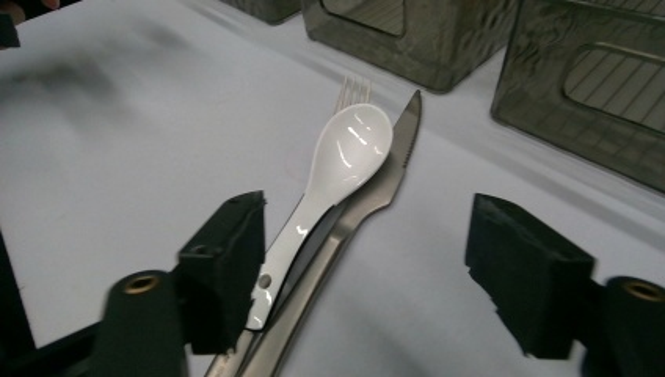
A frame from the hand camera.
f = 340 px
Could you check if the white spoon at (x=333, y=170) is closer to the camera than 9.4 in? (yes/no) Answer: yes
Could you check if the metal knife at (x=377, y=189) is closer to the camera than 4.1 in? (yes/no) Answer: no
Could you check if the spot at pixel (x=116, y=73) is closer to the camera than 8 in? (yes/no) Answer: no
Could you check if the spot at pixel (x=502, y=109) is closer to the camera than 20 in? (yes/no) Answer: yes
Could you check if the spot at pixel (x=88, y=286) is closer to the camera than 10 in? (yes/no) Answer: yes
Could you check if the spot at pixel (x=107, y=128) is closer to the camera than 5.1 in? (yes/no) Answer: no
